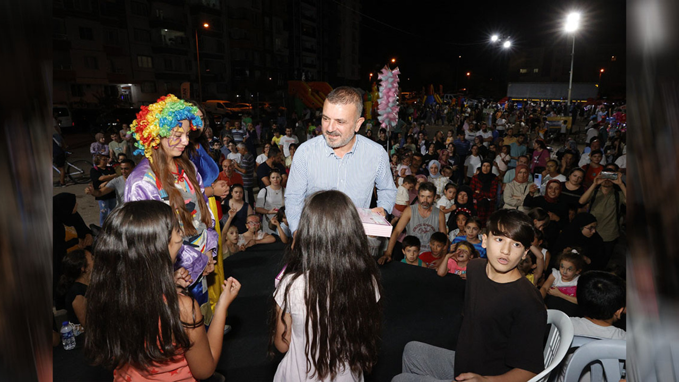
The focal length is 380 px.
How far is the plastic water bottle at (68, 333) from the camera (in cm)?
267.6
